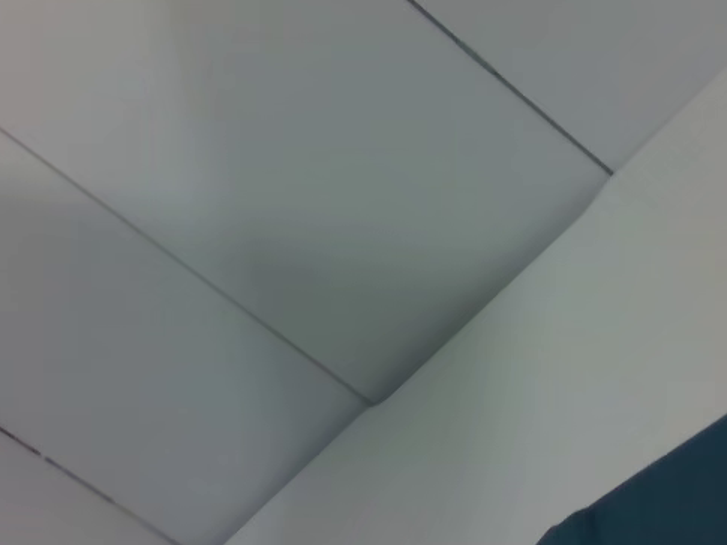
the spot at (267, 476) or the spot at (472, 151) farther away ... the spot at (267, 476)
the spot at (421, 436) camera range ... 0.903m
the spot at (341, 141) ↔ the spot at (51, 26) distance ... 0.321m
the spot at (637, 71) depth value ... 0.851m
Euclidean distance the spot at (472, 151) to the spot at (637, 71) ... 0.170m
